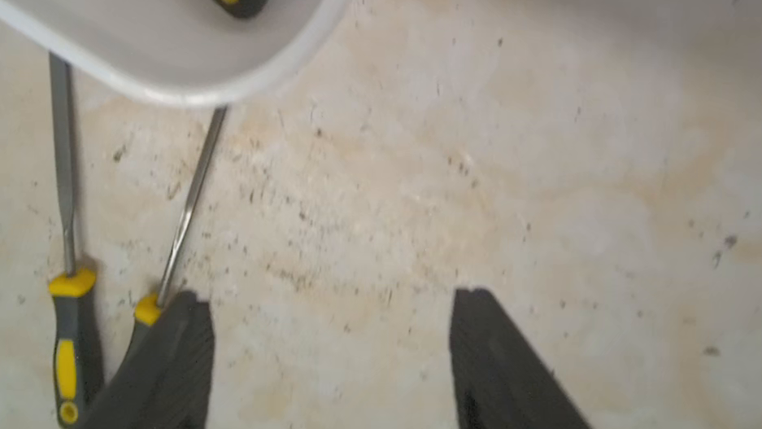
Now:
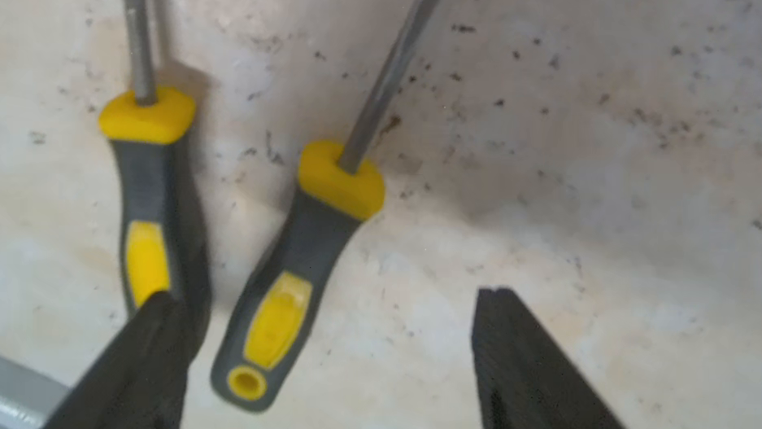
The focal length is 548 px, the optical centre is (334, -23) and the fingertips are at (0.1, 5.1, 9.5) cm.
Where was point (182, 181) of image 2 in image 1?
[87, 317]
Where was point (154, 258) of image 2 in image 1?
[70, 364]
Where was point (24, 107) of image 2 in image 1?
[16, 282]
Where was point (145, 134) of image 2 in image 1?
[69, 292]
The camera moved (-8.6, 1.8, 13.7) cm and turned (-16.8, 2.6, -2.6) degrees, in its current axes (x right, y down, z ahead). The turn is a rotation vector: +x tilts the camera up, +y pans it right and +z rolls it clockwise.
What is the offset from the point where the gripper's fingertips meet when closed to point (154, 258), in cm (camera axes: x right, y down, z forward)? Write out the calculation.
Same point in image 1: (70, 364)
Lens distortion: small, but non-square pixels can throw off triangulation
Depth ≈ 10.6 cm
Right of the camera ≈ -3.5 cm
Down from the camera ≈ 5.0 cm
From the fingertips = (right, down, depth) - fingertips = (-3.5, 5.0, 10.6) - (0.1, 5.1, 9.5) = (-3.6, -0.1, 1.1) cm
Between the fingers? maybe
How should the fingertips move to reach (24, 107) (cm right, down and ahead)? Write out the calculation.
Same point in image 1: (16, 282)
Lens distortion: small, but non-square pixels can throw off triangulation
Depth ≈ 11.4 cm
Right of the camera ≈ -6.5 cm
Down from the camera ≈ 2.5 cm
From the fingertips = (right, down, depth) - fingertips = (-6.5, 2.5, 11.4) - (0.1, 5.1, 9.5) = (-6.6, -2.6, 1.9) cm
Between the fingers? no
